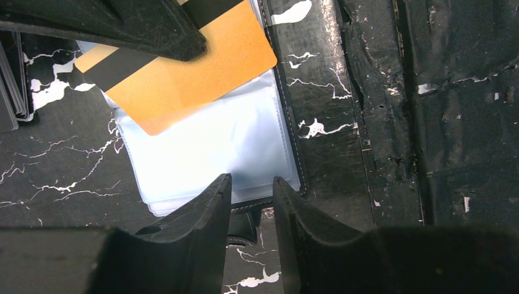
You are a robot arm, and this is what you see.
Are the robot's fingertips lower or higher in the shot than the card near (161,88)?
lower

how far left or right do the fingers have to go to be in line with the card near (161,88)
0.047 m left

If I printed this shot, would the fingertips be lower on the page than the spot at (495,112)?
yes

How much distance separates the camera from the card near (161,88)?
0.140 m

